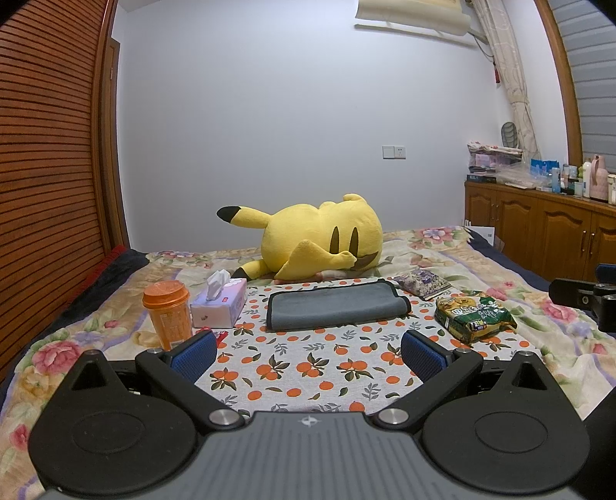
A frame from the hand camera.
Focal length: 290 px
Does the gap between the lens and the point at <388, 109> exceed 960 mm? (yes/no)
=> Yes.
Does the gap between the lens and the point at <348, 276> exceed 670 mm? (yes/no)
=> Yes.
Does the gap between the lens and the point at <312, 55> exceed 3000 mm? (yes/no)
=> No.
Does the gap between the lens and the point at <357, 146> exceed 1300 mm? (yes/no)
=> Yes.
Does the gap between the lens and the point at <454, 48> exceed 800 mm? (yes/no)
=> Yes.
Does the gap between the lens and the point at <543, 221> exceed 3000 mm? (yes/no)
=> No.
